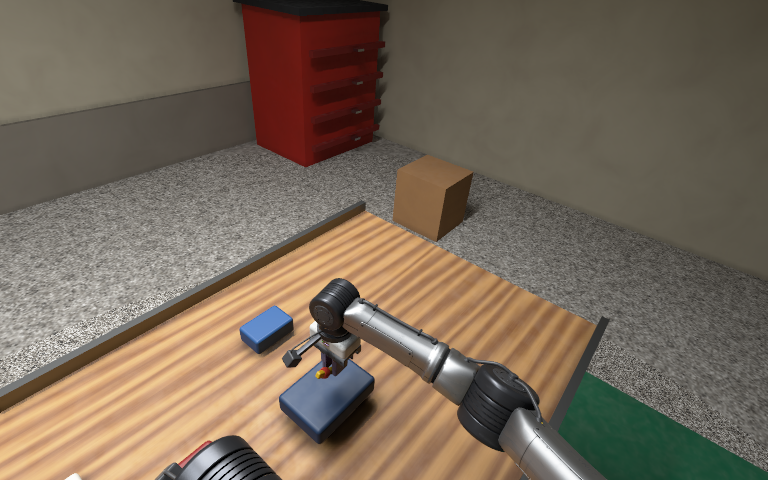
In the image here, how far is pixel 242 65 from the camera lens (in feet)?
12.885

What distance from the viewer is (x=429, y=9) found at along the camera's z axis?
3701mm

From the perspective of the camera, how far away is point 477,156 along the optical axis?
4014mm

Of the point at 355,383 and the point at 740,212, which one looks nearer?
the point at 355,383

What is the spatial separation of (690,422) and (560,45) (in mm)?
2690

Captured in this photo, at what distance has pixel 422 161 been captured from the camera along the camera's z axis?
3.128 meters

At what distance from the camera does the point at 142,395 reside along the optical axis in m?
0.925

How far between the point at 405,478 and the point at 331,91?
3518 mm

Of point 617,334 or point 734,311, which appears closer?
point 617,334

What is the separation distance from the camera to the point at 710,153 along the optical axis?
285.2 centimetres

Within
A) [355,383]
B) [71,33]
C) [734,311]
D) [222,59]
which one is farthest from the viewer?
[222,59]

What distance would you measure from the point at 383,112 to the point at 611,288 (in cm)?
294.1

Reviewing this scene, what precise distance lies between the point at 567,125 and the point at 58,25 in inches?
150.89

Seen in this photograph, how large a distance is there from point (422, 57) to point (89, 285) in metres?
3.333

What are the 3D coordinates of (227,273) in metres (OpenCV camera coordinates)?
(-0.474, 0.102, 1.225)

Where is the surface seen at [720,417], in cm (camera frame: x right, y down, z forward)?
(165.7, 87.4, 199.0)

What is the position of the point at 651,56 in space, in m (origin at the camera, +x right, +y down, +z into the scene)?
(1.877, -1.287, 2.835)

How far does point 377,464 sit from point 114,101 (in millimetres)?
3541

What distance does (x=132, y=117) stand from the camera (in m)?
3.317

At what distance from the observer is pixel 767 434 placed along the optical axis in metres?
1.934

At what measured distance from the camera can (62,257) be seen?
2.586 m

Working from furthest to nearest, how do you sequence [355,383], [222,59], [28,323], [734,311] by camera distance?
[222,59] > [734,311] > [28,323] > [355,383]
